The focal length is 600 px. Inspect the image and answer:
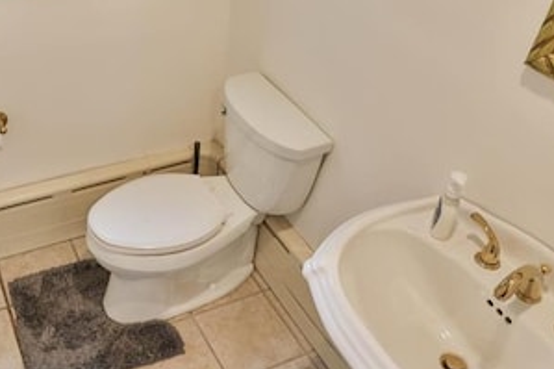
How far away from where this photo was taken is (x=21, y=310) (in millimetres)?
1933

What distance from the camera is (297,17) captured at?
1.75m

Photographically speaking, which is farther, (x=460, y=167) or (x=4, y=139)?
(x=4, y=139)

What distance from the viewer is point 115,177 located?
2.18 metres

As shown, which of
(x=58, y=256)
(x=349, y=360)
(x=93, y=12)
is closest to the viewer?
(x=349, y=360)

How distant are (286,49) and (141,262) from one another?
77 cm

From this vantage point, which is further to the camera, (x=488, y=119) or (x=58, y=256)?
(x=58, y=256)

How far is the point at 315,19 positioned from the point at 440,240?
27.4 inches

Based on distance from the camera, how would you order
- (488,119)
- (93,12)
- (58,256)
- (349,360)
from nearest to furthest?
(349,360)
(488,119)
(93,12)
(58,256)

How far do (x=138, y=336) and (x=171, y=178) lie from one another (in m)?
0.53

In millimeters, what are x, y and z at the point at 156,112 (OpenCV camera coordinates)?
(-445, -265, 2165)

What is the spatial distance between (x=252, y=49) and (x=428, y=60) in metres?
0.75

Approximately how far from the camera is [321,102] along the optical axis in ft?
5.76

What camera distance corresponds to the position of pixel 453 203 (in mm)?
1329

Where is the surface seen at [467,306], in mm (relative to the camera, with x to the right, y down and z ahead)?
(381, 250, 1321)

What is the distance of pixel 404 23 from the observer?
143 centimetres

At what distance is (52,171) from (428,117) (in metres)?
1.31

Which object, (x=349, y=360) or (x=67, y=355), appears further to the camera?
(x=67, y=355)

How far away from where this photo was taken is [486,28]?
49.6 inches

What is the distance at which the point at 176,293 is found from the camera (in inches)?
79.1

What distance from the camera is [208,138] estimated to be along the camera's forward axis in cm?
237

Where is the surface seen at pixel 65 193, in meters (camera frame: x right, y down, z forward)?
(-0.76, 0.03, 2.09)

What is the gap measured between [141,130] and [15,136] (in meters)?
0.46
